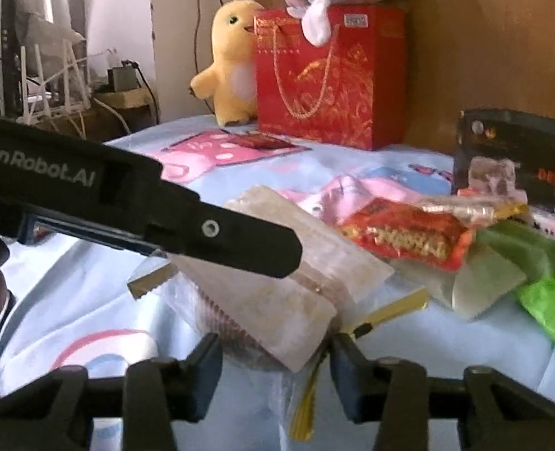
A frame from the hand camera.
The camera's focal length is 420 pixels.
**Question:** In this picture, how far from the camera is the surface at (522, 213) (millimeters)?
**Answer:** 269 millimeters

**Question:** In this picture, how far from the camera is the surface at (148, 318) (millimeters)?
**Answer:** 223 millimeters

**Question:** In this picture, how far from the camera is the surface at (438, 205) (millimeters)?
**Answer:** 283 millimeters

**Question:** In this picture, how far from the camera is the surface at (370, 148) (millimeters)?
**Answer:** 546 millimeters

